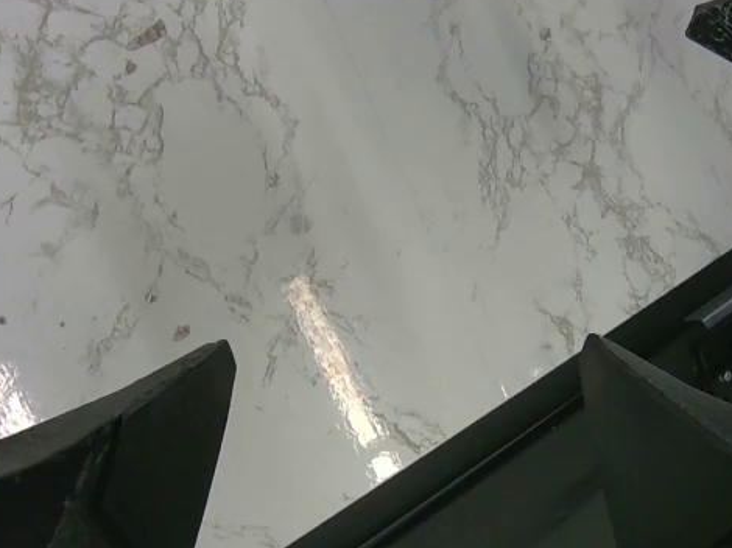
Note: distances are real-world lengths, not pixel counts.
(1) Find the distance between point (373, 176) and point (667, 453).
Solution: About 0.315 metres
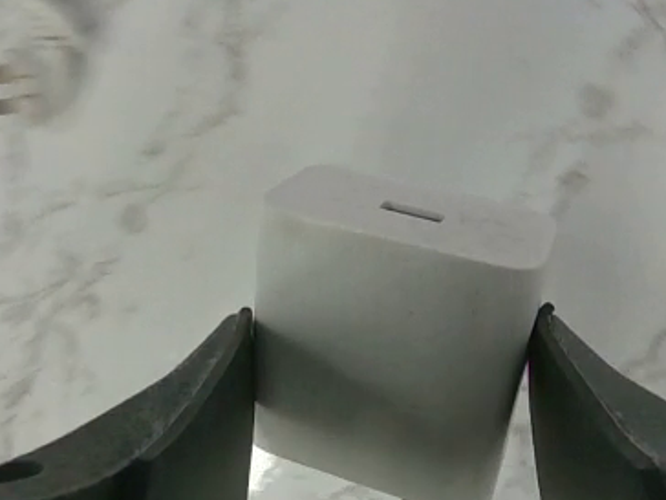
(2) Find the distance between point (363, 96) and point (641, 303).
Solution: About 0.132 metres
